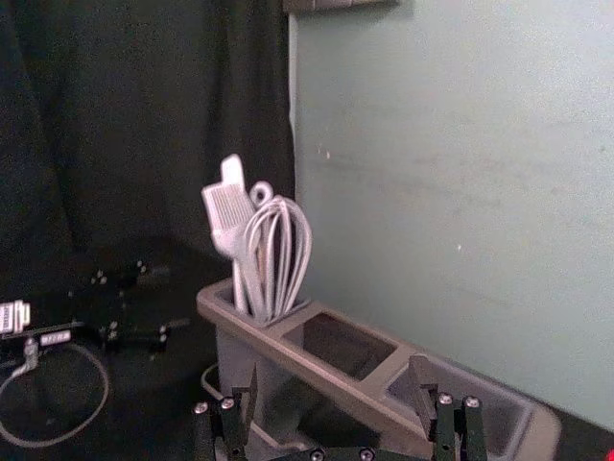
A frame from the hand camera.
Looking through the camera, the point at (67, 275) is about 66.1 cm away.
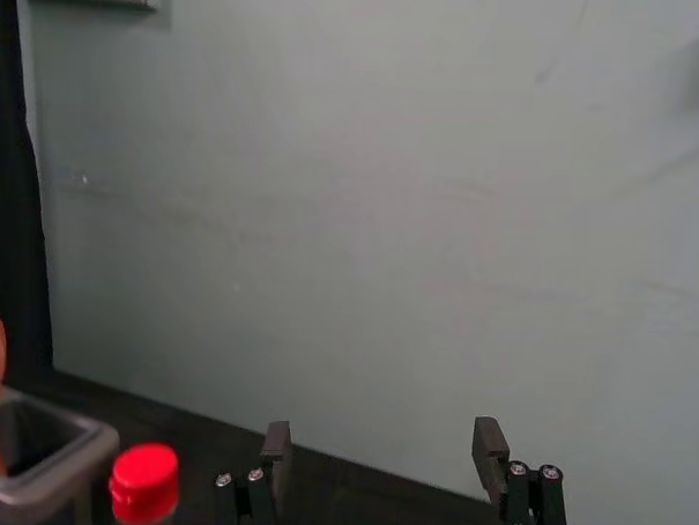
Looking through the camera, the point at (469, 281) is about 71.3 cm away.
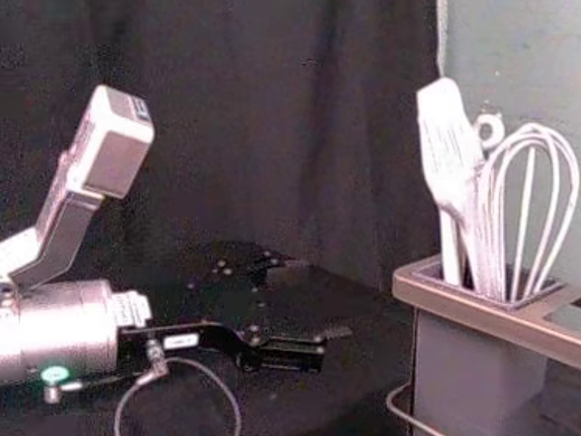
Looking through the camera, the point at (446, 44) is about 92.7 cm away.
